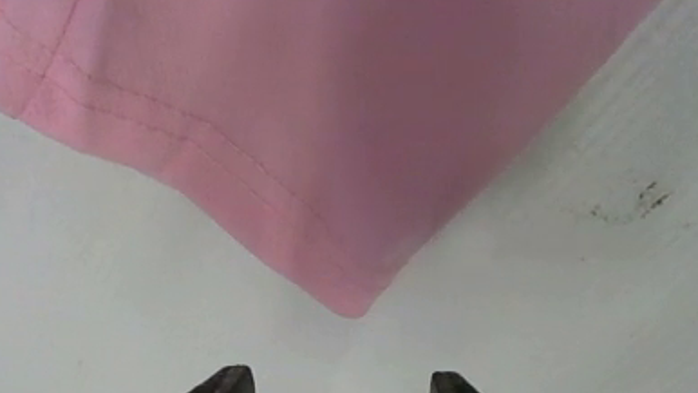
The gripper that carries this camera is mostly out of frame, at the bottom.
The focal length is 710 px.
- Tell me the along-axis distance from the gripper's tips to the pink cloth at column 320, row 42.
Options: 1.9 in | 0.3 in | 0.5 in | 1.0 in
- 1.9 in
